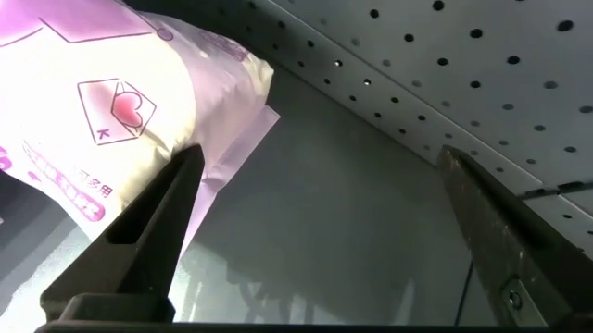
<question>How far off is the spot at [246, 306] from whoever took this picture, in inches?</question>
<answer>7.5 inches</answer>
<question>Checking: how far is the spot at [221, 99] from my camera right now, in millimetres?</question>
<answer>133 millimetres</answer>
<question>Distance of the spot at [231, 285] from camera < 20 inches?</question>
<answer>yes</answer>
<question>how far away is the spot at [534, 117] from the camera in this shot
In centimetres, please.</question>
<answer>18.1 centimetres</answer>
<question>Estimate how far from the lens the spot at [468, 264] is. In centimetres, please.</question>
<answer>24.7 centimetres</answer>
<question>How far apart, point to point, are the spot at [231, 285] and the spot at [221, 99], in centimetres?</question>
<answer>12.0 centimetres</answer>
